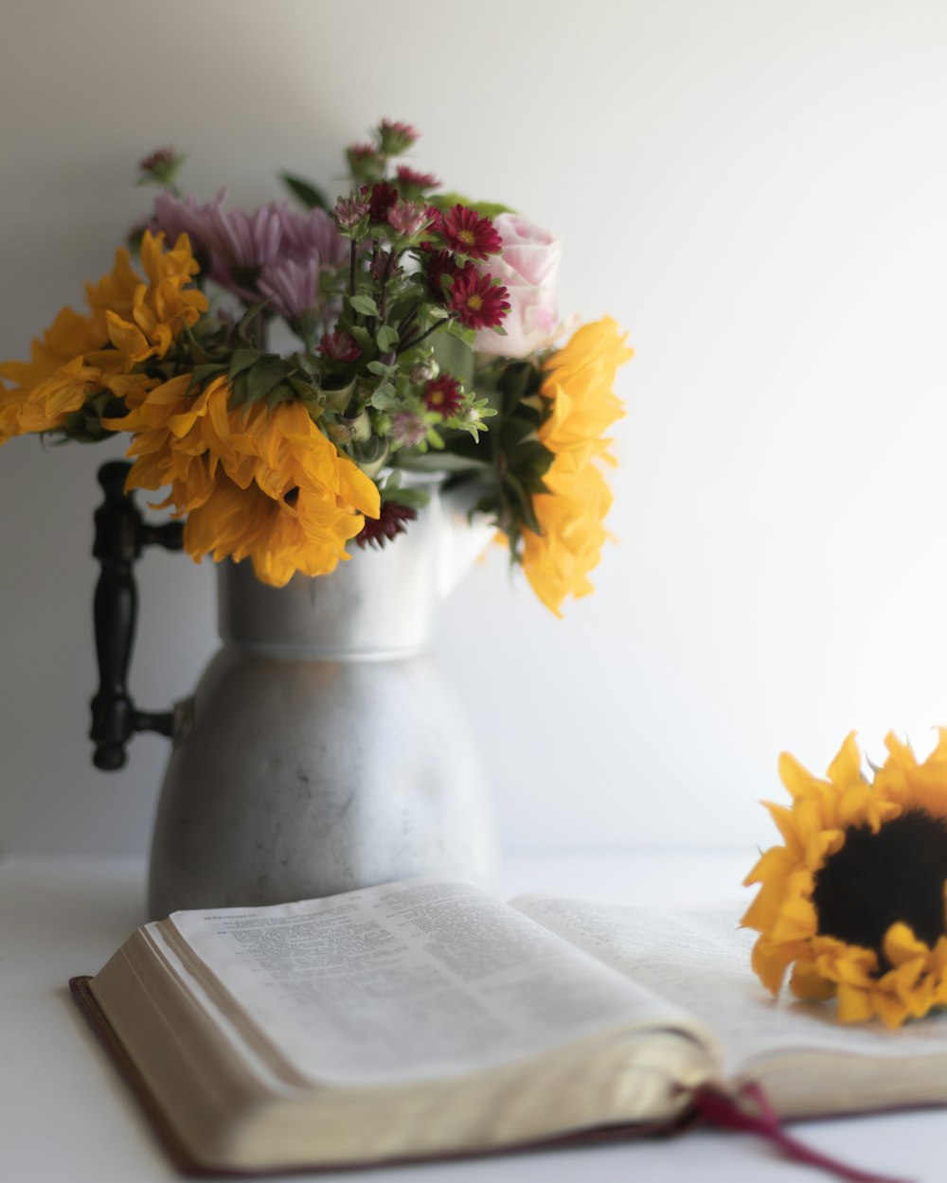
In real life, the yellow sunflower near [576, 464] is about 4.6 inches long.
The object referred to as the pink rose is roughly 2.2 inches long.
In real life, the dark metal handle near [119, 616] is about 5.2 inches long.
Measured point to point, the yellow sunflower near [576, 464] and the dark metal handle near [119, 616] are 8.4 inches apart.
